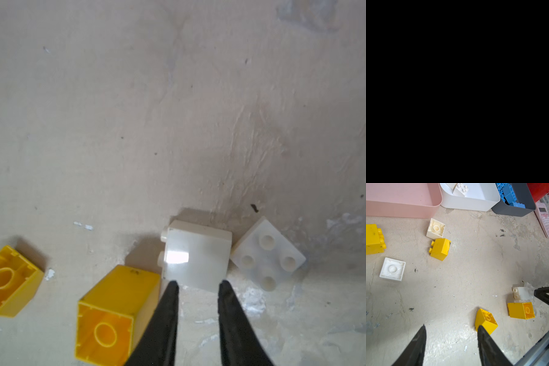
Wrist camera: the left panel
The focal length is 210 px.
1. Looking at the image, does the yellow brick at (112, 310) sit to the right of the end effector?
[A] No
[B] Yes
A
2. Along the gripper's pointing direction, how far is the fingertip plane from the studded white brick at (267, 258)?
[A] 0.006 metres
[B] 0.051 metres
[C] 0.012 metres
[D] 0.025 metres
D
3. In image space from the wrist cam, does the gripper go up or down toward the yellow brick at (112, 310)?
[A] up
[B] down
B
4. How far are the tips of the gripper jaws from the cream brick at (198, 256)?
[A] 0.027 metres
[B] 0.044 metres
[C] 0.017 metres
A
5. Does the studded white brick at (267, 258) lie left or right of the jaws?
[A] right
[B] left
A
